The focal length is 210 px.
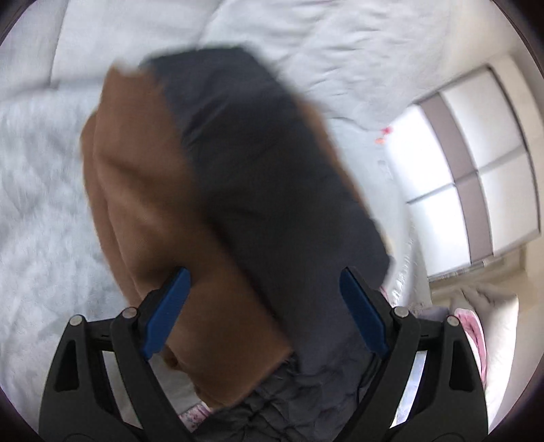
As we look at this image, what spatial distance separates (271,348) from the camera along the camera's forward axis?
0.140m

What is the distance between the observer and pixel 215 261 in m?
0.130

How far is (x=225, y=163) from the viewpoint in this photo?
5.71 inches

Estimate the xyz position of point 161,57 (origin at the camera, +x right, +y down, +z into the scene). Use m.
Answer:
(-0.094, -0.147, 0.136)

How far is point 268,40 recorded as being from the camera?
0.201 m

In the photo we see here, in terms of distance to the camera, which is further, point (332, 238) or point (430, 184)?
point (430, 184)

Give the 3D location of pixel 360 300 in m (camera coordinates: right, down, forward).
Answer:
(0.043, 0.037, 0.081)

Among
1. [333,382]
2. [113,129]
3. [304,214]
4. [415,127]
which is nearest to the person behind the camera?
[113,129]

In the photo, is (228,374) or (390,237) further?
(390,237)

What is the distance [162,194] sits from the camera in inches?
4.75

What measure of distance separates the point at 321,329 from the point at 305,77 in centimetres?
37.4

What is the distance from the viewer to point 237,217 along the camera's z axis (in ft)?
0.475

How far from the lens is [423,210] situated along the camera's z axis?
1.476 meters

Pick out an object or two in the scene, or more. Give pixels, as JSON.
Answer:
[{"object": "white wardrobe", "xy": [476, 163]}, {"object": "white fluffy cover", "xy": [40, 203]}]

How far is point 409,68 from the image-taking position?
428 millimetres

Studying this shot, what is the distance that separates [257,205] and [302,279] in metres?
0.067

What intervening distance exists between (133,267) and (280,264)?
103 mm

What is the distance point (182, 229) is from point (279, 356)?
0.126m
